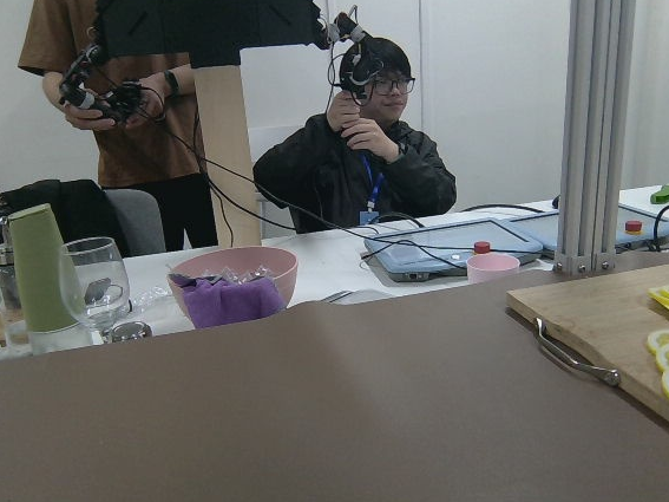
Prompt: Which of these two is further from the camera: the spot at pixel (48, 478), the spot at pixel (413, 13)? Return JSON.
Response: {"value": "spot at pixel (413, 13)"}

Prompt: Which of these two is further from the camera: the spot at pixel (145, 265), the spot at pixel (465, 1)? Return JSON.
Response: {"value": "spot at pixel (465, 1)"}

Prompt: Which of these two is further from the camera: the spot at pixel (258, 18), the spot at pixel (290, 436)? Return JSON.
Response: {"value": "spot at pixel (258, 18)"}

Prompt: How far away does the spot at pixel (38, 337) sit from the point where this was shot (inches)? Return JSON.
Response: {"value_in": 27.0}

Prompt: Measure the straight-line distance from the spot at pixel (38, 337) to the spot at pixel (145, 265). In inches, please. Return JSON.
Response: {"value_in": 19.9}

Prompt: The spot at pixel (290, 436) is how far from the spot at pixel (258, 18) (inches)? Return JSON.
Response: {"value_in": 35.4}

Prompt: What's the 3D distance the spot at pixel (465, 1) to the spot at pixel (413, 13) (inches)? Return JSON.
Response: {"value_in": 9.7}

